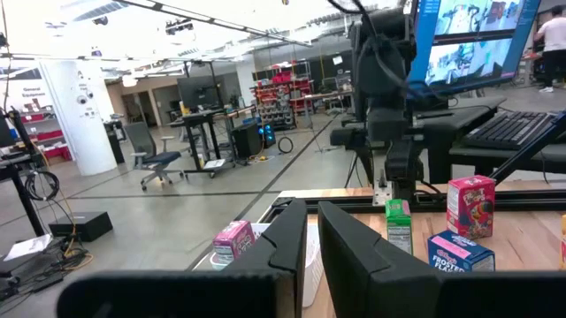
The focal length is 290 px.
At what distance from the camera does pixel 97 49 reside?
13.985ft

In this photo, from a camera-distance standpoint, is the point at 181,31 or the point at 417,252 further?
the point at 181,31

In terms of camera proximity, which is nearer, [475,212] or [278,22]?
[475,212]

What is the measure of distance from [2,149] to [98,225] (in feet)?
3.023

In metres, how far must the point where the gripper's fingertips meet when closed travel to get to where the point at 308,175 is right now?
2.790

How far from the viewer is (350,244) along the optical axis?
71 millimetres

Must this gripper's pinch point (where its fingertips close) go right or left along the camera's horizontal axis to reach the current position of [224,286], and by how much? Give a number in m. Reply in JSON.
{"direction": "left", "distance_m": 0.018}

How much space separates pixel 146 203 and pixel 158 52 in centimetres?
273.7

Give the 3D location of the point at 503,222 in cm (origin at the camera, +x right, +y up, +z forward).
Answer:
(43.3, -12.1, 56.1)

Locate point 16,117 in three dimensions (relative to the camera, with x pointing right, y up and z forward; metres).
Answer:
(-2.146, 0.345, 2.258)

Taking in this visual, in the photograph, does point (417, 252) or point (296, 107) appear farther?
point (296, 107)

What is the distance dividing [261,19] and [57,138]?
3908 mm

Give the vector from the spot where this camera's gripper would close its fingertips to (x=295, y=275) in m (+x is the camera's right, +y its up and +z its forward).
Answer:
(-0.008, -0.007, -0.045)

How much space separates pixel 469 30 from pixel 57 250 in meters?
2.956

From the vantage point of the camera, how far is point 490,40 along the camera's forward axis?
2.900ft

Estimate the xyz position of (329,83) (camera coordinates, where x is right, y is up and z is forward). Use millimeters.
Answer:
(725, 1285, 4725)

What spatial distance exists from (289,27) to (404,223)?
497.2cm

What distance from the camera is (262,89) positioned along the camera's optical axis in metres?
4.626

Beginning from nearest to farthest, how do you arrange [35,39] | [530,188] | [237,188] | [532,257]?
[532,257], [530,188], [237,188], [35,39]

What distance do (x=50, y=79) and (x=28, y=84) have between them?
897mm

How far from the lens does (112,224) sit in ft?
8.865

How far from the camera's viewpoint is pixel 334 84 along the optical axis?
471.0 centimetres

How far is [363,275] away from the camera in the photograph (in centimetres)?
6.1

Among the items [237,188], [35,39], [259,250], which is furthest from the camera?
[35,39]

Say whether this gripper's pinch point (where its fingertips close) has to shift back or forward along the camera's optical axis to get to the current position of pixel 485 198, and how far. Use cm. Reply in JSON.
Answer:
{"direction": "forward", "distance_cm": 40.6}

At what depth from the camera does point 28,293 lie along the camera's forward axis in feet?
6.229

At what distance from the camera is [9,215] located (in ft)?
10.512
